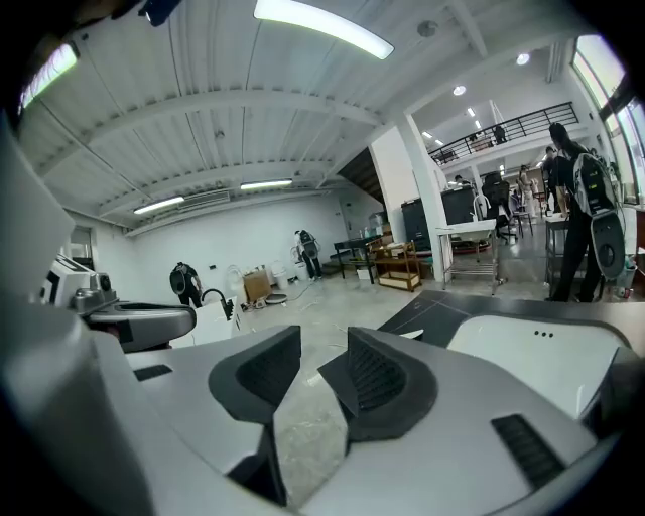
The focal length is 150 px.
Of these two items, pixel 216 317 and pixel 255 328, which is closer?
pixel 216 317

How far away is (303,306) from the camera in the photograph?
252.3cm

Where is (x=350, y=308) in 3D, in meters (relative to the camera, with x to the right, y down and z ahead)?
(0.378, 0.784, 2.100)

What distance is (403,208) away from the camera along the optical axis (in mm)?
2592

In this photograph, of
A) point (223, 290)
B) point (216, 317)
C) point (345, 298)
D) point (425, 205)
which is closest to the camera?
point (216, 317)

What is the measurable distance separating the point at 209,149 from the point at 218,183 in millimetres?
1302

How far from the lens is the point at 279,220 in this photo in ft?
14.628

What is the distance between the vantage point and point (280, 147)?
251.8 centimetres

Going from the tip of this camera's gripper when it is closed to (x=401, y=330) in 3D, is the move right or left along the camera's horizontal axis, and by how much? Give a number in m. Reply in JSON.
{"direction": "right", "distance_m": 0.219}

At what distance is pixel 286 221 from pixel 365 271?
9.303 feet

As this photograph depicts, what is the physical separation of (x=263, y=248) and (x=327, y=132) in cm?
333.4

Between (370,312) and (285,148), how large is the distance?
323.8 centimetres

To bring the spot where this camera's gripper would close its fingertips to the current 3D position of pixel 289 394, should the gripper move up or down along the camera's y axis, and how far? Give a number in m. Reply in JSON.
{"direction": "down", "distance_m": 1.036}

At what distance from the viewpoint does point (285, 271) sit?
409.8 centimetres

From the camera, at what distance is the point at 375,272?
3074 mm

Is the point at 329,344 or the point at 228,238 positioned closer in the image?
the point at 329,344

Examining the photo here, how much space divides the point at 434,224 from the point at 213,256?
16.413ft

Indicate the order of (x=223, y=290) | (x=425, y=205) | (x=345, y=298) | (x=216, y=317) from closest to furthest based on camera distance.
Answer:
(x=216, y=317), (x=425, y=205), (x=345, y=298), (x=223, y=290)

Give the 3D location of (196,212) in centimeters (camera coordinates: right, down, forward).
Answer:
(-328.0, -108.4, 317.1)

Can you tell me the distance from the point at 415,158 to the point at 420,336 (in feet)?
8.100

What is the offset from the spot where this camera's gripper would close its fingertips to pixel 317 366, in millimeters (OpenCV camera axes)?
(-46, 952, 1081)

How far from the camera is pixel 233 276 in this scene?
11.892ft

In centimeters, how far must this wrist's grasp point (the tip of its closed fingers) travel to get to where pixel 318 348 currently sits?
161.2

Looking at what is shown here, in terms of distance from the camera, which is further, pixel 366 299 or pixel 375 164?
pixel 375 164

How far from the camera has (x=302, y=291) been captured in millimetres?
3322

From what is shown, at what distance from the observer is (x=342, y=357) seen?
1.070 feet

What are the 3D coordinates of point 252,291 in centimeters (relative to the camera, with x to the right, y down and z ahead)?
(-171.9, 90.2, 342.1)
